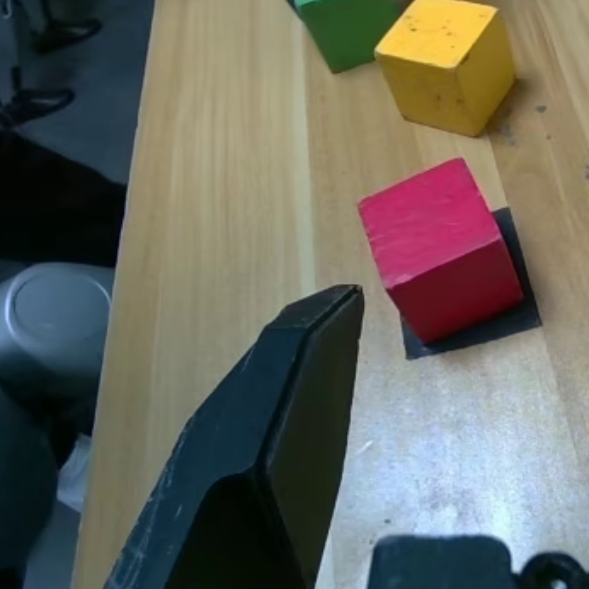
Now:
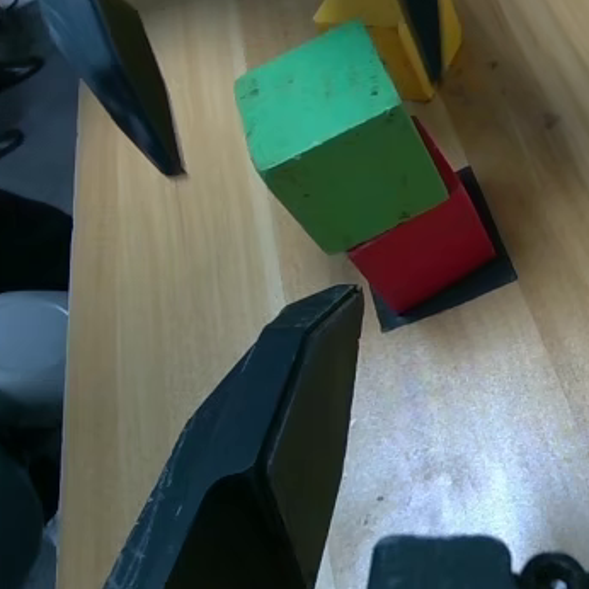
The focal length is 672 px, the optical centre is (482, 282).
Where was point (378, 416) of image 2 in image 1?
[394, 440]
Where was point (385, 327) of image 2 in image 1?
[410, 355]
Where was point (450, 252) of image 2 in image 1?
[480, 293]
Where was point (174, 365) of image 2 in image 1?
[206, 364]
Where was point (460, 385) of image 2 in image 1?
[475, 421]
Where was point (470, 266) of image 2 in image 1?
[497, 306]
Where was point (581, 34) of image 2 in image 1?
out of view
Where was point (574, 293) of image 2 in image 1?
out of view
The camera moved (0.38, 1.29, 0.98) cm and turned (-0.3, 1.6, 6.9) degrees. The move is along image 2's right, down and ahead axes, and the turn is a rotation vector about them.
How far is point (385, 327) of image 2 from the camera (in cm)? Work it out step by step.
In image 1: (410, 355)
Lens distortion: small
Without the rotation = (410, 355) rotated by (0.3, -1.6, -6.9) degrees = (400, 361)
Parallax in y = 361 - 327 = 34 px
Pixels from centre = 361 - 282 = 79 px
Depth = (focal length * move down - pixels from centre * move ahead) / parallax = (672 * 1.29 - 79 * 0.98) / 34 = (866.88 - 77.42) / 34 = 789.46 / 34 = 23.2 cm
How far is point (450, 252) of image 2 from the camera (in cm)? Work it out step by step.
In image 1: (480, 293)
Lens distortion: small
Without the rotation = (480, 293) rotated by (0.3, -1.6, -6.9) degrees = (462, 291)
Parallax in y = 291 - 252 = 39 px
Pixels from centre = 291 - 282 = 9 px
Depth = (focal length * move down - pixels from centre * move ahead) / parallax = (672 * 1.29 - 9 * 0.98) / 39 = (866.88 - 8.82) / 39 = 858.06 / 39 = 22.0 cm
